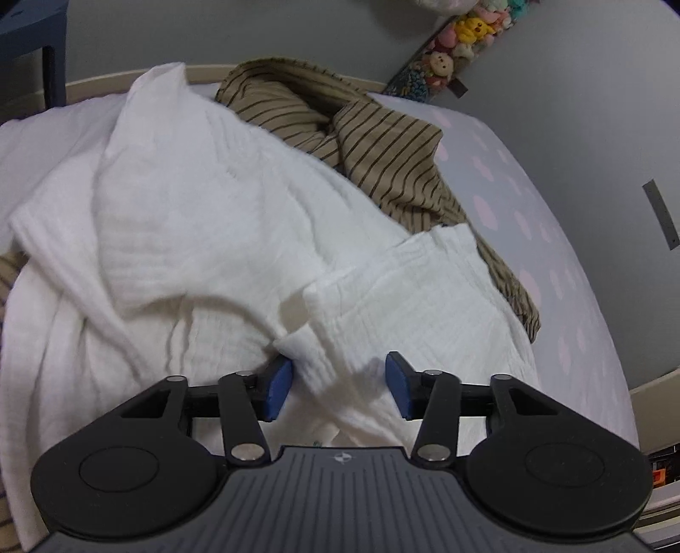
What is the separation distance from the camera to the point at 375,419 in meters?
0.132

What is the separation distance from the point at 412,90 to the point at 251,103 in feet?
5.523

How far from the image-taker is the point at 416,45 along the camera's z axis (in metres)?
1.415

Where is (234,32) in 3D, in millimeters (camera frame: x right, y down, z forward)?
(-401, -897, 837)

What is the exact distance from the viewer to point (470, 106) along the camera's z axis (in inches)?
63.06

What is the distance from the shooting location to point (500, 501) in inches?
1.54

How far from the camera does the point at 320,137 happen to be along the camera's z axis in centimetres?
24.6

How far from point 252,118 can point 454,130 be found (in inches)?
20.98

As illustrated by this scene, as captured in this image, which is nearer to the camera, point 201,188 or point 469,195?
point 201,188

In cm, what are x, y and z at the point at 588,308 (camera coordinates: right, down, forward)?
(74.1, 9.9, 72.1)

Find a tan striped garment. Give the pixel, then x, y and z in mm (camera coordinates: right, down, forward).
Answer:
(373, 141), at (26, -114, 247)

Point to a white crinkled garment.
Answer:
(204,238)

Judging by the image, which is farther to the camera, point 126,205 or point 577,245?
point 577,245

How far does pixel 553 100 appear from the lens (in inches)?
48.84

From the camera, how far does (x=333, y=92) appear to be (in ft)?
0.862

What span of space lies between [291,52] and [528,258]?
1.230m

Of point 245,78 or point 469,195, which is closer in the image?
point 245,78

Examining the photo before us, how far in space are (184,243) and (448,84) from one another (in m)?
2.099

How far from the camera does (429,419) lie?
7.0cm
